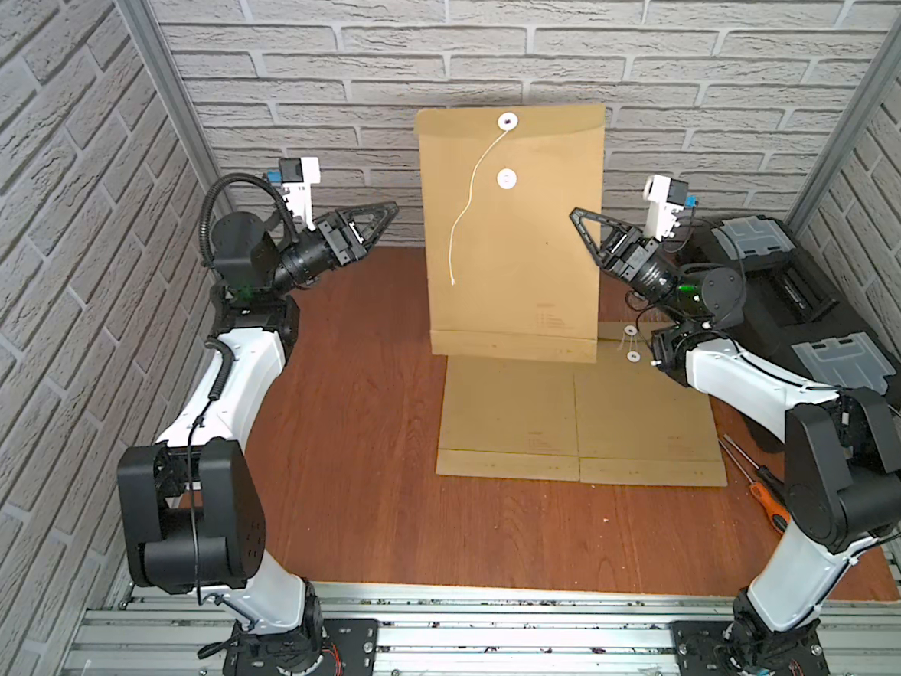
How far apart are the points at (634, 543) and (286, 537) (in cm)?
53.4
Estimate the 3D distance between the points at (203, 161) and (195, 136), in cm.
5.2
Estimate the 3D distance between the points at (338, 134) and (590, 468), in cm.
75.6
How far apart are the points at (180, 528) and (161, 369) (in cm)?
59.1
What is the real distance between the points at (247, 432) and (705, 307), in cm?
50.3
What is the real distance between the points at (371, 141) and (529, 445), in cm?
63.8
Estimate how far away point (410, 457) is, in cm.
93.8
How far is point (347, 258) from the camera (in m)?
0.68
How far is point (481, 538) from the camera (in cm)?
85.5
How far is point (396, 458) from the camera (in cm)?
93.6
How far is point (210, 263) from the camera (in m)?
0.59
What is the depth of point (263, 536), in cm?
50.8
